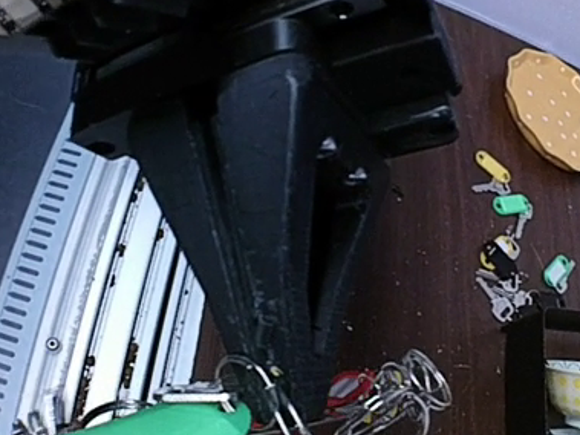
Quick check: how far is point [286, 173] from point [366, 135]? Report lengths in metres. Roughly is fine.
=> 0.04
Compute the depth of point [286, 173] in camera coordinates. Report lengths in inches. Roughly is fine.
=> 4
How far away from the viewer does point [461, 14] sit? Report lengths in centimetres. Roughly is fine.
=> 67
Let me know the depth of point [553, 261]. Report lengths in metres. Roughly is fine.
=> 0.53
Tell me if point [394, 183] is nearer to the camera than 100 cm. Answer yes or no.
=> Yes.
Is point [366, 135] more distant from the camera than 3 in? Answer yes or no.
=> Yes.
